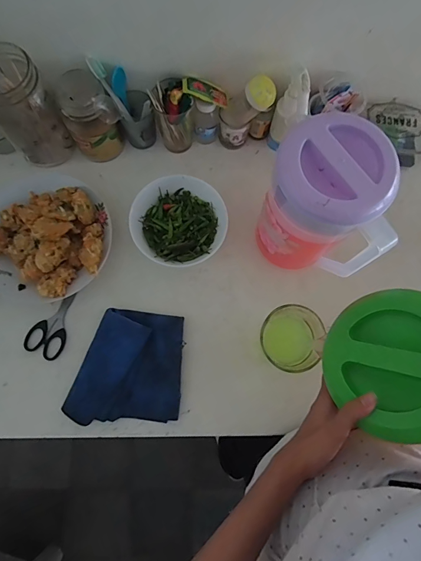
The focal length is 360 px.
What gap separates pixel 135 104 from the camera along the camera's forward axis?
1.845ft

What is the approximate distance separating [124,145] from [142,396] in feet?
1.350

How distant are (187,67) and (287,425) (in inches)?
25.98

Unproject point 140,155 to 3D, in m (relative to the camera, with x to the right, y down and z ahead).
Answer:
(-0.123, -0.218, 0.621)

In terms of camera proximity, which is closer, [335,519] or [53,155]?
[335,519]

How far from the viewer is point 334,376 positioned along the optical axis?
35.8 cm

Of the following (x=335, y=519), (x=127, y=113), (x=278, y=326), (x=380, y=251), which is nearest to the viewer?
(x=335, y=519)

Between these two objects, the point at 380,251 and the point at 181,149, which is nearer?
the point at 380,251

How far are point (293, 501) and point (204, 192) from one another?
0.419 metres

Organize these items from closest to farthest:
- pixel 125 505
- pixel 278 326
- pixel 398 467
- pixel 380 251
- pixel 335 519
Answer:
pixel 335 519
pixel 398 467
pixel 380 251
pixel 278 326
pixel 125 505

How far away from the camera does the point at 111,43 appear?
0.649m

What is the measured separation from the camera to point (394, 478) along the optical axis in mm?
323

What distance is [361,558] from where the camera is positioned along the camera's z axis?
21.4 centimetres

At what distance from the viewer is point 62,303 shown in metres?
0.549

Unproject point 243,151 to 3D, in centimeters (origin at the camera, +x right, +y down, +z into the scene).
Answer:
(5.8, -22.4, 61.8)

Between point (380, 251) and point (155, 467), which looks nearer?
point (380, 251)

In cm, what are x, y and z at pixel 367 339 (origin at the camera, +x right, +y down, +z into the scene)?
(15.3, 5.8, 34.7)

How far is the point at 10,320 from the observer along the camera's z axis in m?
0.529

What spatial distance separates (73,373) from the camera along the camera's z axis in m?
0.520

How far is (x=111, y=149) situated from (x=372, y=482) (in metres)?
0.572

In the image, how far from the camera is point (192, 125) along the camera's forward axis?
575 millimetres

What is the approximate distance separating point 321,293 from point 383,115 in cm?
29.8

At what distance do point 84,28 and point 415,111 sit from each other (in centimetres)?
57.3
